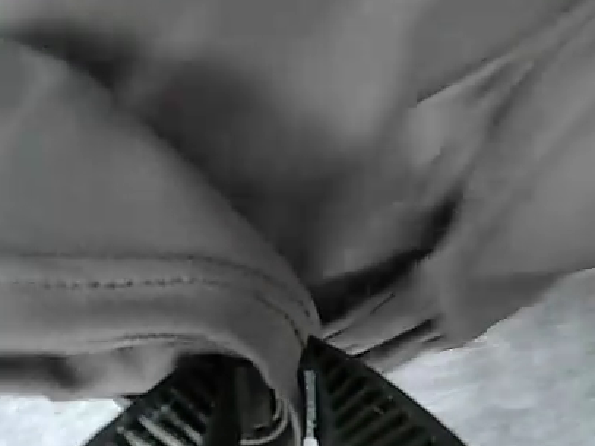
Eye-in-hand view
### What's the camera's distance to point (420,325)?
Approximately 19.4 cm.

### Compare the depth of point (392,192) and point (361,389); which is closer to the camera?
Point (361,389).

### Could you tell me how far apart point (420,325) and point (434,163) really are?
Approximately 4.9 cm.

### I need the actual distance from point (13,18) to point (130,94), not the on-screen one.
Approximately 3.4 cm.

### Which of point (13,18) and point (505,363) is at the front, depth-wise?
Point (13,18).

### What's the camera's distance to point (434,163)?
Approximately 17.7 cm.

